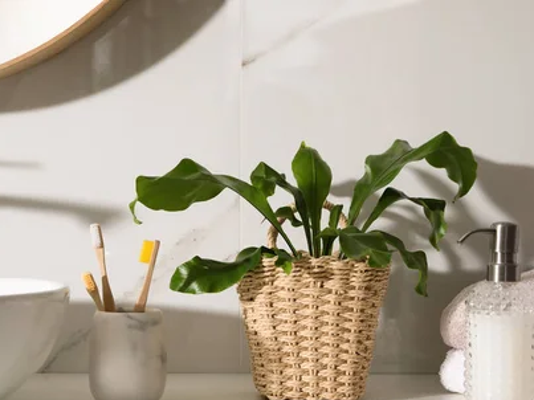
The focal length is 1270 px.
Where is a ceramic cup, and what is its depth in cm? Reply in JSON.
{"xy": [127, 359], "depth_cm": 128.9}
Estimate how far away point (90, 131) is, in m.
1.547
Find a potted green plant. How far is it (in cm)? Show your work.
Pixel: (318, 278)
Opposite edges: (244, 321), (456, 143)
Span in the image = √((456 - 244)² + (321 - 143)²) = 277 px
Physical span ≈ 28.8 cm
Distance from the camera = focal length × physical span / span in the image = 1270 × 28.8 / 277 = 132.0 cm
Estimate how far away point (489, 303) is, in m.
1.251
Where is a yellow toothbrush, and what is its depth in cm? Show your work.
Pixel: (149, 260)
Opposite edges: (141, 310), (153, 241)
Span in the image = √((153 - 141)² + (310 - 241)²) = 70 px
Physical span ≈ 7.3 cm
Distance from the camera = focal length × physical span / span in the image = 1270 × 7.3 / 70 = 132.4 cm
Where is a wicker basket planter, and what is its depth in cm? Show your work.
Pixel: (312, 327)
Opposite edges: (288, 399), (335, 257)
Span in the image = √((335 - 288)² + (399 - 257)²) = 150 px
Physical span ≈ 15.6 cm
Distance from the camera = focal length × physical span / span in the image = 1270 × 15.6 / 150 = 132.1 cm
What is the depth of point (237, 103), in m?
1.536
